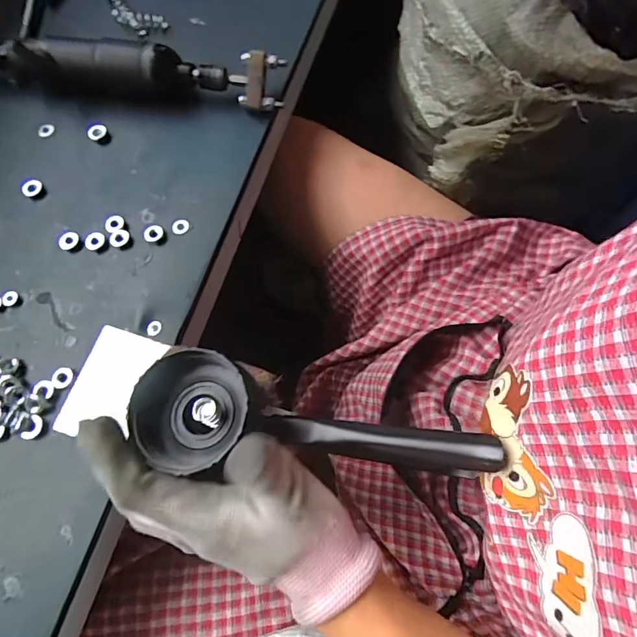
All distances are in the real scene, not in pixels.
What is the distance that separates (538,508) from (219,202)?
11.54 inches

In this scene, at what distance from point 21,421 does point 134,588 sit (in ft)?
0.475

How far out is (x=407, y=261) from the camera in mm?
404

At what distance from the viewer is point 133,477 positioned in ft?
0.670

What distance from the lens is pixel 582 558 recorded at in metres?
0.185

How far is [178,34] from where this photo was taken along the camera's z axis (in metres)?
0.422

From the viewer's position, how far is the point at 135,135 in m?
0.368

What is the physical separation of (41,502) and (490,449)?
0.271 metres

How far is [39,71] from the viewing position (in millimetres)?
354

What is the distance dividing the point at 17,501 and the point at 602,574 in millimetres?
320

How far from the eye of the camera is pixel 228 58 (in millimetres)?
448

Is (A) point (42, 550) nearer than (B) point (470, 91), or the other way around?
(A) point (42, 550)

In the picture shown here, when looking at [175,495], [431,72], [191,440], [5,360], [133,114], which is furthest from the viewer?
[431,72]

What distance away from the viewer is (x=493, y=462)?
0.220 metres

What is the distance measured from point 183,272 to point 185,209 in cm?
5.4

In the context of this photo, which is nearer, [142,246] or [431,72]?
[142,246]

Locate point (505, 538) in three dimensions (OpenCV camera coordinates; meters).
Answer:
(0.097, 0.114, 0.224)

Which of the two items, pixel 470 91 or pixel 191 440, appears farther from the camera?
pixel 470 91

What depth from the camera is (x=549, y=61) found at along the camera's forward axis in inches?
12.97

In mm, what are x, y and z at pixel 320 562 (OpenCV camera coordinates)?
(1, 122, 216)

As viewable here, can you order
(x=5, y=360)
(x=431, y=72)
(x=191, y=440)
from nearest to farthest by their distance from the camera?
(x=191, y=440)
(x=5, y=360)
(x=431, y=72)

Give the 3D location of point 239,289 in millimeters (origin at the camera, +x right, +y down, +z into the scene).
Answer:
(-147, -54, 804)

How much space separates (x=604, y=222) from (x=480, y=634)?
0.571 metres
